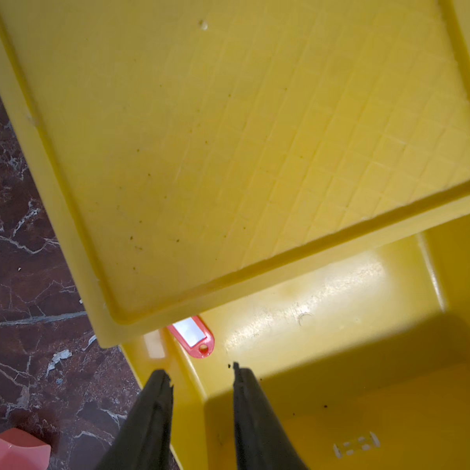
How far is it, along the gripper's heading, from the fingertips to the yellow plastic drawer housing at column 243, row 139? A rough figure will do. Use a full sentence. Projected onto the approach axis, the distance from the fingertips to the yellow plastic drawer housing at column 243, row 139 comes to 5 cm.
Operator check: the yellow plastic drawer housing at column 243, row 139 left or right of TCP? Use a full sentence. The yellow plastic drawer housing at column 243, row 139 is positioned to the gripper's right.
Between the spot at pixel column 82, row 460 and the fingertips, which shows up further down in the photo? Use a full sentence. In the photo, the spot at pixel column 82, row 460 appears further down.
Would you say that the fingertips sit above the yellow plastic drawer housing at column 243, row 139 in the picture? No.
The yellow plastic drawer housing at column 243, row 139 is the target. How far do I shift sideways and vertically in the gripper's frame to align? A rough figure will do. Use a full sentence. To line the gripper up with the yellow plastic drawer housing at column 243, row 139 in its own frame, it should move 2 cm to the right and 7 cm up.
